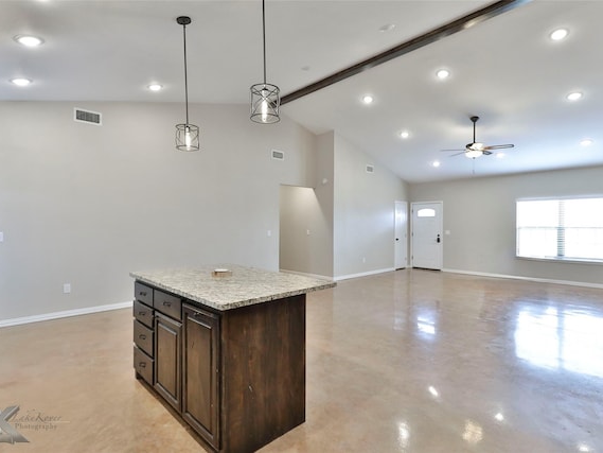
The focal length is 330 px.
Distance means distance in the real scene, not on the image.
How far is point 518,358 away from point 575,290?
4.68 metres

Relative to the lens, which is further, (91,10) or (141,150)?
(141,150)

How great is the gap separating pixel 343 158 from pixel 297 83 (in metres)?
2.57

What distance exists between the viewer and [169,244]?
5663 millimetres

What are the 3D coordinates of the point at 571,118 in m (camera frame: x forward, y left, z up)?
(5.13, -4.34, 1.73)

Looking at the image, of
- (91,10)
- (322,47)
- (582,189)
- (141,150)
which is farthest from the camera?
(582,189)

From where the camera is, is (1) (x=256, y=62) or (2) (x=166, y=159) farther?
(2) (x=166, y=159)

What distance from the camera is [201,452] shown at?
6.56ft

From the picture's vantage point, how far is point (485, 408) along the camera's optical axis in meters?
2.39

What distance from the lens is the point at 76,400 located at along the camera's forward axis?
2611mm

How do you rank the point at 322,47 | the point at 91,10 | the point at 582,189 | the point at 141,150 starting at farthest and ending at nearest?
the point at 582,189 → the point at 141,150 → the point at 322,47 → the point at 91,10

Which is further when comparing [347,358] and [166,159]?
[166,159]

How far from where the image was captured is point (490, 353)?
3393 mm

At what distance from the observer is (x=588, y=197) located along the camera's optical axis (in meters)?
6.85

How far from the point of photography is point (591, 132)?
5.39 m

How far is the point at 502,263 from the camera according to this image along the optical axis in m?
8.06

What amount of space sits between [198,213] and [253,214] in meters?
1.11

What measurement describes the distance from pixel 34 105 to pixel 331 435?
532cm

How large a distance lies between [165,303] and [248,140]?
15.4 feet

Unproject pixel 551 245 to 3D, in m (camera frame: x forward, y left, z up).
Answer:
(7.40, -5.78, -0.44)

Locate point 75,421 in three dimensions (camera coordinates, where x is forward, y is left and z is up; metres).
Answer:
(2.34, 1.54, -1.33)

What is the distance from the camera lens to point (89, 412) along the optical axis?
8.03ft

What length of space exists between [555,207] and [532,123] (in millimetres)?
2937
